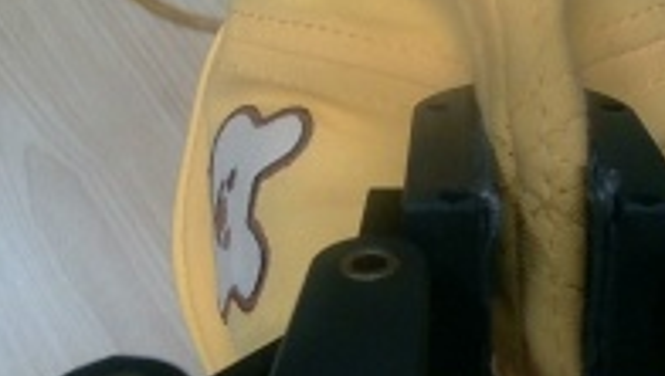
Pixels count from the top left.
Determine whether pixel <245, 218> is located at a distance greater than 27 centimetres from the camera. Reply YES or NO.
NO

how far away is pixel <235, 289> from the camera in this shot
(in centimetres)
~15.2 centimetres

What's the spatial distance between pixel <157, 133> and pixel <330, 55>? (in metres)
~0.209 metres

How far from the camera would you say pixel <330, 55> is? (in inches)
~5.4 inches

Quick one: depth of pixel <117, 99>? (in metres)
~0.338 metres

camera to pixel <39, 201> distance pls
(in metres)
~0.327 metres

